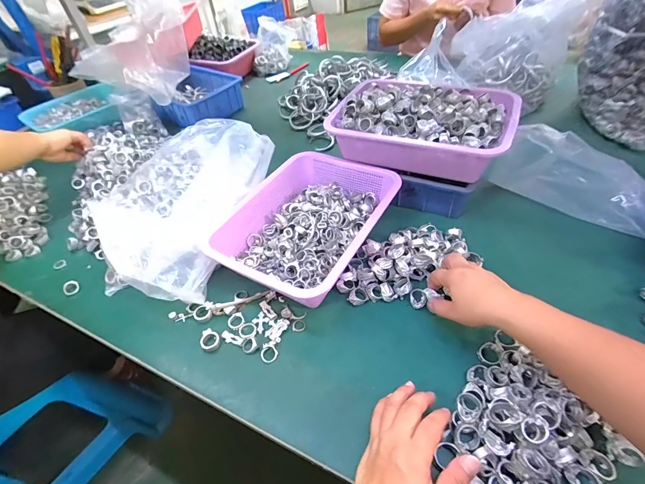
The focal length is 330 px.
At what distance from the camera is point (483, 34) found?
0.73 metres

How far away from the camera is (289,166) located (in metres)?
0.62

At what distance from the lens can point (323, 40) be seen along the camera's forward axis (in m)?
1.82

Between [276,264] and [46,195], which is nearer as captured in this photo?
[276,264]

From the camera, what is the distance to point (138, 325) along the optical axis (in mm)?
490

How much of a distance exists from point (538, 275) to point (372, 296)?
0.26 meters

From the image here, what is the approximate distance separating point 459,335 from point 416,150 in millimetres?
284

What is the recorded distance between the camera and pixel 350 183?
2.024 feet

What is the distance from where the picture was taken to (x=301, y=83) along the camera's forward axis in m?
0.91

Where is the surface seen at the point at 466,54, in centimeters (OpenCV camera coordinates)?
(34.9, -45.4, 79.3)

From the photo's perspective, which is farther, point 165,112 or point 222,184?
point 165,112

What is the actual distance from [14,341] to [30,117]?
2.014 ft

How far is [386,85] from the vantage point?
0.64 metres

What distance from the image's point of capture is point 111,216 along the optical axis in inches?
20.65

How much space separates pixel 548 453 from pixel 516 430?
3.8cm

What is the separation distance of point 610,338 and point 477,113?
38.3cm

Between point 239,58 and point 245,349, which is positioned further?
point 239,58

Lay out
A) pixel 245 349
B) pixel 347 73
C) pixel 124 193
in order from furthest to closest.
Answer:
pixel 347 73 → pixel 124 193 → pixel 245 349

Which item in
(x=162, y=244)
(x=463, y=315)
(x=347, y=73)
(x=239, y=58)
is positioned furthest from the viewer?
(x=239, y=58)

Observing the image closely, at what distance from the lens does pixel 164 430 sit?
107.8 centimetres

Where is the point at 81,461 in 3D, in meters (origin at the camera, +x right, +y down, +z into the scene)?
(-0.631, 0.575, 0.857)

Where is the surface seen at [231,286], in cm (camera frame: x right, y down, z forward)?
(-14.6, 7.2, 52.8)

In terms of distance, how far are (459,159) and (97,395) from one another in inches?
39.78
